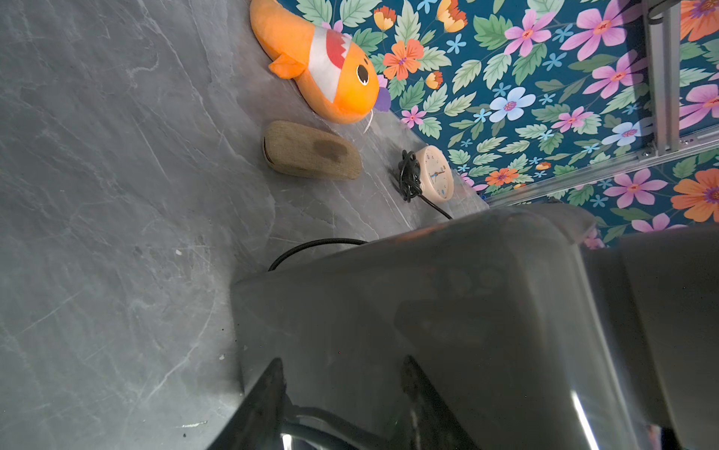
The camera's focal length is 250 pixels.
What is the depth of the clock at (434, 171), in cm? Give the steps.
Real size ~ 13.1 cm
Opposite edges: (430, 145), (440, 202)
Apparent size = sqrt((440 - 430)**2 + (202 - 145)**2) = 58 px
Depth = focal length * real size / apparent size = 250 * 13.1 / 58 = 56.5 cm
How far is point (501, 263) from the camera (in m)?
0.074
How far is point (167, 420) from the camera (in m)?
0.208
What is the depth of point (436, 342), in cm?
8.9
